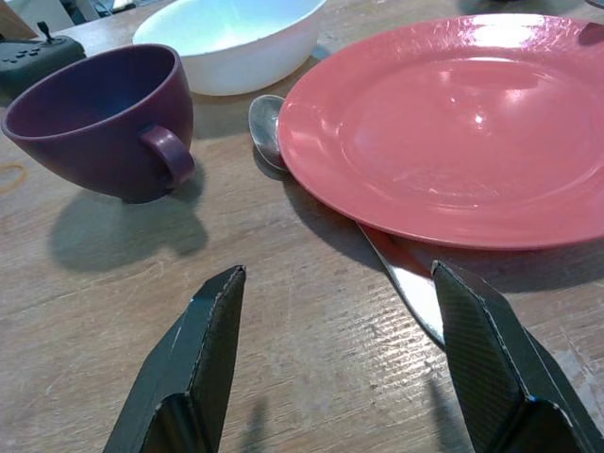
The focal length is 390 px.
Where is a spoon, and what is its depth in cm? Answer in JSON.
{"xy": [268, 128], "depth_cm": 23.9}
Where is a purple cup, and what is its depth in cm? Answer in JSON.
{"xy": [103, 123], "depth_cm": 17.6}
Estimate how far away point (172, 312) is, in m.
0.18
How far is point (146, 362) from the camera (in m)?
0.07
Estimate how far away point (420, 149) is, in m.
0.21
